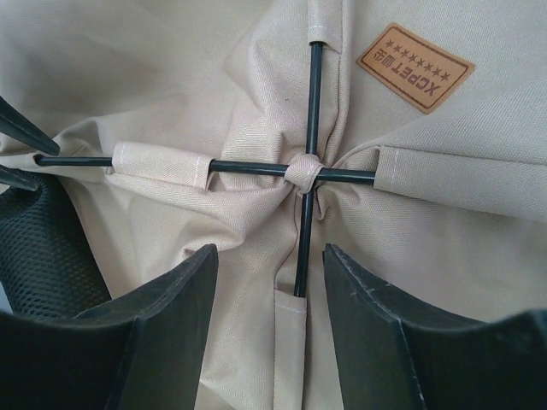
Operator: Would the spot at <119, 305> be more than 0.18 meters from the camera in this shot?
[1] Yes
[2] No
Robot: [2] No
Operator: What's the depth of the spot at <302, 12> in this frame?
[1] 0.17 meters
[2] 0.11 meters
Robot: [1] 0.17 meters
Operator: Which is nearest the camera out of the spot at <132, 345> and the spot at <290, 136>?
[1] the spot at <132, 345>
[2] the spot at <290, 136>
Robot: [1] the spot at <132, 345>
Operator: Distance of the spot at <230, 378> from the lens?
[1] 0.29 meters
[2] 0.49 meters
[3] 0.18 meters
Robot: [3] 0.18 meters
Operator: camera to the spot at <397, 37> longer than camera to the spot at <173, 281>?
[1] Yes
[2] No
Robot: [1] Yes
